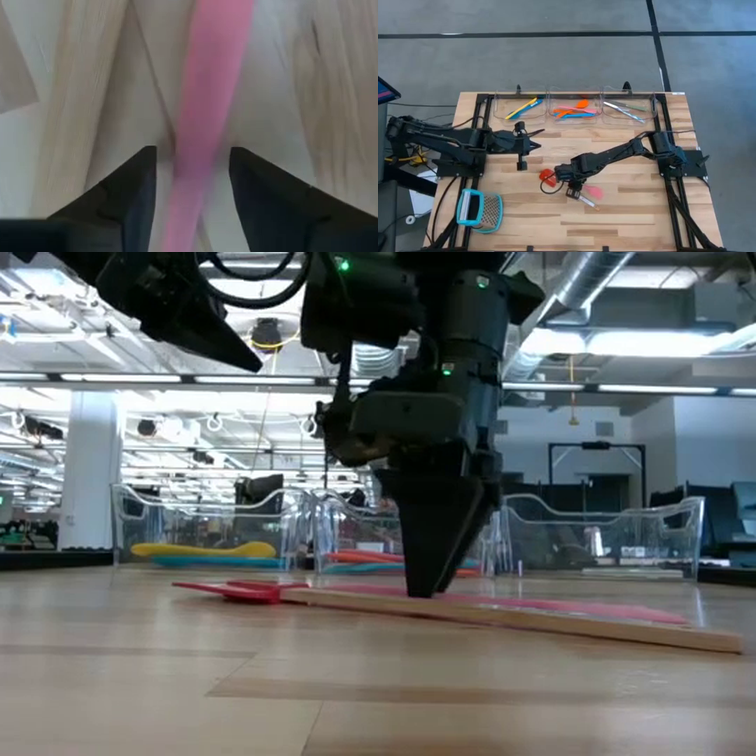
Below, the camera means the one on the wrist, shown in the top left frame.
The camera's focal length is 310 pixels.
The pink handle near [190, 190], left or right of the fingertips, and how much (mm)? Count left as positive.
+2
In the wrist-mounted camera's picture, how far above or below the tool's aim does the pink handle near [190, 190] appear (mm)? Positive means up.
-13
